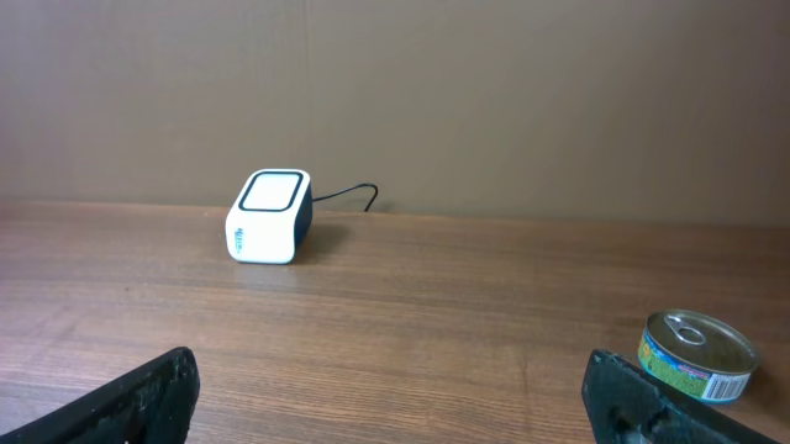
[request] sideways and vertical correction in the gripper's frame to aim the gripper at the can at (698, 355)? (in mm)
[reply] It's 233 mm to the right and 148 mm down in the gripper's frame.
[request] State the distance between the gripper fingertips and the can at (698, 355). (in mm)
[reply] It measures 321 mm.
